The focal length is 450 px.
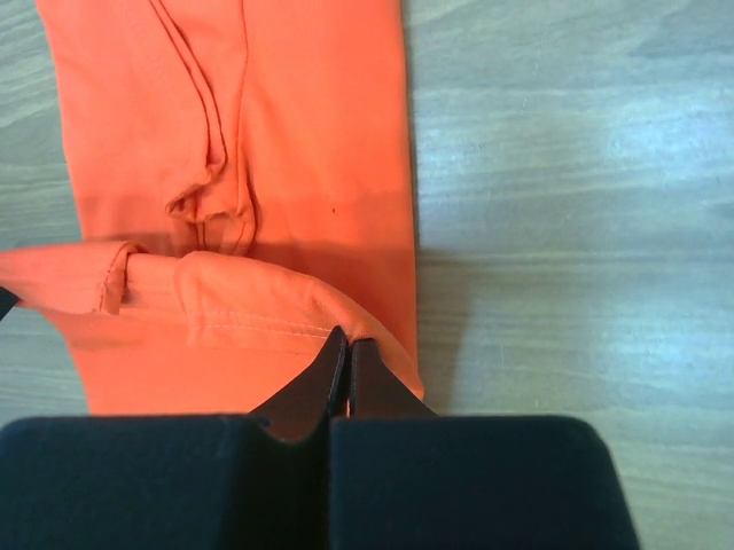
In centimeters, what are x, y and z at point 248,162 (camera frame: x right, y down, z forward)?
(-5.9, -5.6, 21.6)

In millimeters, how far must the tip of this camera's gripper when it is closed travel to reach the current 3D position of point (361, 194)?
76

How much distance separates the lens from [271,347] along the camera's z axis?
0.18m

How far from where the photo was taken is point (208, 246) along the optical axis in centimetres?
23.6

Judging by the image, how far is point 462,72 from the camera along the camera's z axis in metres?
0.18

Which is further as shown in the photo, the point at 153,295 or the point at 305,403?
the point at 153,295

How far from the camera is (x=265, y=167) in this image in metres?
0.21

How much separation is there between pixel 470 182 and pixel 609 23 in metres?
0.07

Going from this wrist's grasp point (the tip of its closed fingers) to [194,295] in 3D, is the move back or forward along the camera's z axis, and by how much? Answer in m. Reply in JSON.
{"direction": "forward", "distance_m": 0.034}

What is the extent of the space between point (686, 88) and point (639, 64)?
1.8 cm

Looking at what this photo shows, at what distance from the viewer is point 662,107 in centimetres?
16.0

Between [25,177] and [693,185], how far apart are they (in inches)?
14.69

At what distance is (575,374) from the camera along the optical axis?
191 mm

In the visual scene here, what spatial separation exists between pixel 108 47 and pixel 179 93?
4.9cm

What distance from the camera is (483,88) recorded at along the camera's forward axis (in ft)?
0.59

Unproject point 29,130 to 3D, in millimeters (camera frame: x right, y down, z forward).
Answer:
(-219, -95, 285)

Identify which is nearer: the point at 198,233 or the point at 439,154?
the point at 439,154

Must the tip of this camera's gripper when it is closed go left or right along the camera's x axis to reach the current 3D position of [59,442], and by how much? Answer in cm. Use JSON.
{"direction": "left", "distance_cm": 1.7}

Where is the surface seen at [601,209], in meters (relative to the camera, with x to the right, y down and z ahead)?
(0.090, -0.027, 0.174)

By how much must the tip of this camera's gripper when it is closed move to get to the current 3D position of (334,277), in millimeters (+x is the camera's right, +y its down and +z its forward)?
(-11, -19, 62)

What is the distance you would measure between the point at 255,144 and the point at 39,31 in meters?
0.17

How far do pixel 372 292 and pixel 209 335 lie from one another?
73 mm

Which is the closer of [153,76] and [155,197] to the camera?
[153,76]

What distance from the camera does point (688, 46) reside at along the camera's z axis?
0.15 meters

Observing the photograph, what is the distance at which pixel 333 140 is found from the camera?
19.9cm

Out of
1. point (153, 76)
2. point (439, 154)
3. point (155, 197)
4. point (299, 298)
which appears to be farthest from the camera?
point (155, 197)

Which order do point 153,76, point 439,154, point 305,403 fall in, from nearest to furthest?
point 305,403 < point 439,154 < point 153,76
